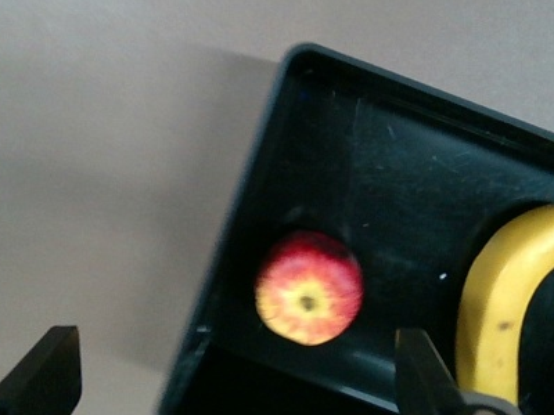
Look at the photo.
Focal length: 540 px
* **sideways offset of the small round red-yellow apple at pixel x=309, y=284 from fingertips:** Right: 3.4 centimetres.
* **the banana at pixel x=546, y=235 left-right relation to gripper:** Right.
* **sensor-to-small round red-yellow apple at pixel x=309, y=284 distance:** 33.4 centimetres.
* **remaining stroke from the gripper tips to the banana at pixel x=546, y=235:** 19.1 centimetres.
